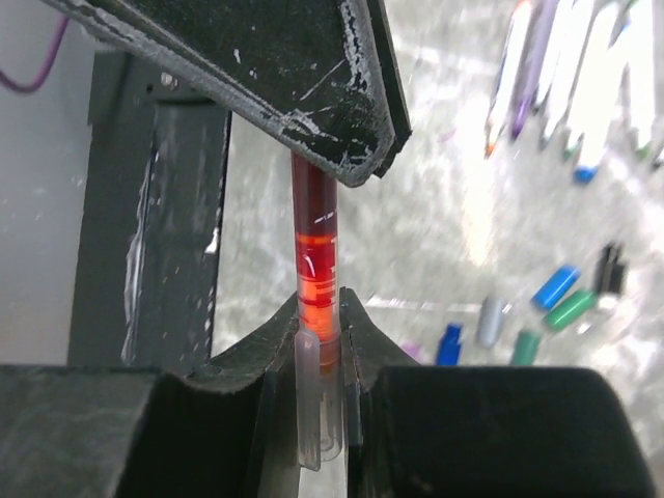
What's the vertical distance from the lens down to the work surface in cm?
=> The lens's height over the work surface is 28.8 cm.
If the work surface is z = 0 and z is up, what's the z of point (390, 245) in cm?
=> Measured up from the work surface, point (390, 245) is at 0.0 cm.
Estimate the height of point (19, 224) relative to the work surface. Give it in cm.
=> Measured up from the work surface, point (19, 224) is at 0.0 cm.
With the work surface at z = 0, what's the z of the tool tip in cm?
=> To bring its tips level with the work surface, the hand must descend 14.1 cm.
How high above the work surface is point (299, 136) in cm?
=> Relative to the work surface, the height of point (299, 136) is 21.7 cm.
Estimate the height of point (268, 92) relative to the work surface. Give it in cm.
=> Relative to the work surface, the height of point (268, 92) is 22.1 cm.
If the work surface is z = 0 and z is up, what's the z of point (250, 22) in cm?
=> Point (250, 22) is 22.7 cm above the work surface.
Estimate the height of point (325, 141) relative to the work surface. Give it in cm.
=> Relative to the work surface, the height of point (325, 141) is 21.6 cm.
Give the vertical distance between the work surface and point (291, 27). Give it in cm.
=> Relative to the work surface, the height of point (291, 27) is 22.6 cm.
